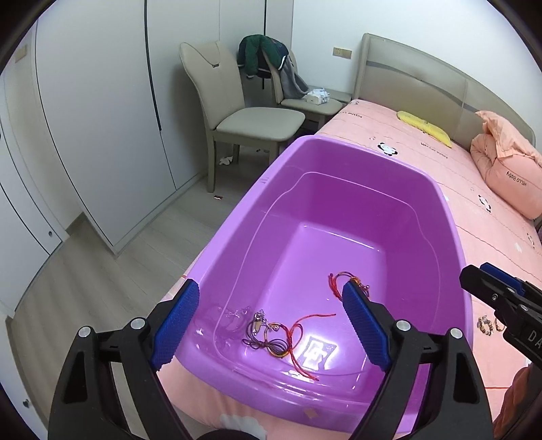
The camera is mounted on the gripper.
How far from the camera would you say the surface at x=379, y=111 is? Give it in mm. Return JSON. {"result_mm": 1177}
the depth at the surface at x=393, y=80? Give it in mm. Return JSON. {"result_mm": 1103}
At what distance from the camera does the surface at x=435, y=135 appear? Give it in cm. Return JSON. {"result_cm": 103.6}
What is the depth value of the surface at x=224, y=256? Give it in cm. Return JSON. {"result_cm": 16.3}
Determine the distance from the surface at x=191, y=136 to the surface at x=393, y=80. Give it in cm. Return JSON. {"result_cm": 153.0}
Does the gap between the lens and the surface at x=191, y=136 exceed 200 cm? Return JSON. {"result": false}
